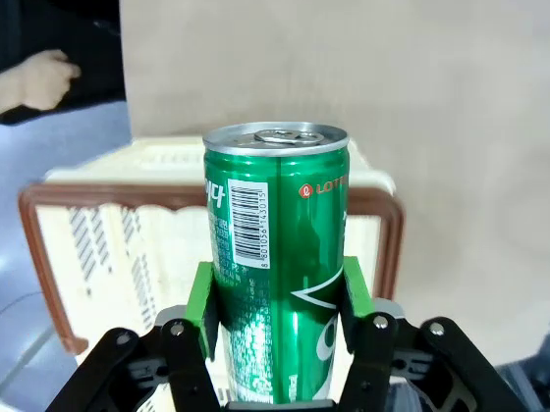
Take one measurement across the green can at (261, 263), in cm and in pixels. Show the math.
Real span ≈ 4.7 cm
Edge pixels: (212, 265), (342, 260)
Span in the image = √((342 - 212)² + (265 - 260)²) = 130 px
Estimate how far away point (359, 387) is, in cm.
7.6
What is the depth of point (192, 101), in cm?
37.6
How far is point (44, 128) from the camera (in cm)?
131.3
